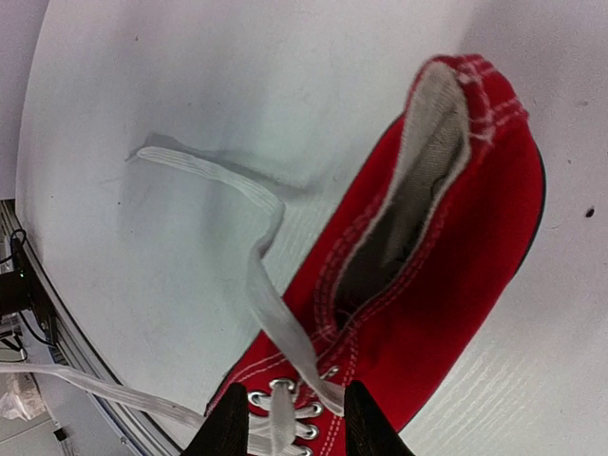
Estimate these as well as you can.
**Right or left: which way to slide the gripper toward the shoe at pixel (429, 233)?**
right

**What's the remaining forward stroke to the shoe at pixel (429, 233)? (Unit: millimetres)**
12

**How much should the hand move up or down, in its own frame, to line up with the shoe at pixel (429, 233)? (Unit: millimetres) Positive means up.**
50

